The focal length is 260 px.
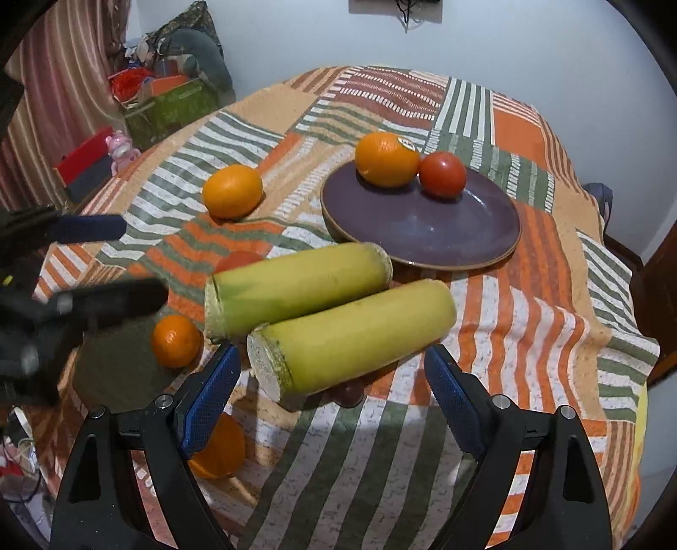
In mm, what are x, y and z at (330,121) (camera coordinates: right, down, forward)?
(-1, -248, 355)

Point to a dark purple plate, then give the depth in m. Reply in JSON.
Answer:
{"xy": [440, 229], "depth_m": 0.213}

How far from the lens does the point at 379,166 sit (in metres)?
0.231

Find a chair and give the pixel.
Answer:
(596, 195)

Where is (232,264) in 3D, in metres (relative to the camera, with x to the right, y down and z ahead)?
(-0.061, -0.010, 0.156)

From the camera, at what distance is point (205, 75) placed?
1000 millimetres

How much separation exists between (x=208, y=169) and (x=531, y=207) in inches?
16.17

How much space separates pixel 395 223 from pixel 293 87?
36.3 centimetres

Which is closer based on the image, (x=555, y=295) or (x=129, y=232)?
(x=555, y=295)

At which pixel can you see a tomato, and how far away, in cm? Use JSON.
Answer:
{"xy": [442, 174], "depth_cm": 22.0}

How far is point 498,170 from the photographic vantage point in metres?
0.299

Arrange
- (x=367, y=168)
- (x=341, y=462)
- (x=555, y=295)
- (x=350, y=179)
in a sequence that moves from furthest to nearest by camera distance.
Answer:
(x=350, y=179), (x=367, y=168), (x=555, y=295), (x=341, y=462)

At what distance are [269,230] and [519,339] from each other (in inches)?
8.40

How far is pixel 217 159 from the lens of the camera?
300mm

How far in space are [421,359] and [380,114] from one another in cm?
39.4

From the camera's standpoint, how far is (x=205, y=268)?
19.7cm

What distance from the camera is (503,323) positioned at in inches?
5.72

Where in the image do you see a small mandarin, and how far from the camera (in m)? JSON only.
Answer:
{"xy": [177, 341], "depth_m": 0.133}

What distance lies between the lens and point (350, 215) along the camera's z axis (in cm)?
21.7

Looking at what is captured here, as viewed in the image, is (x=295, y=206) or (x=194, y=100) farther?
(x=194, y=100)

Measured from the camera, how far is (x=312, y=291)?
0.429 feet
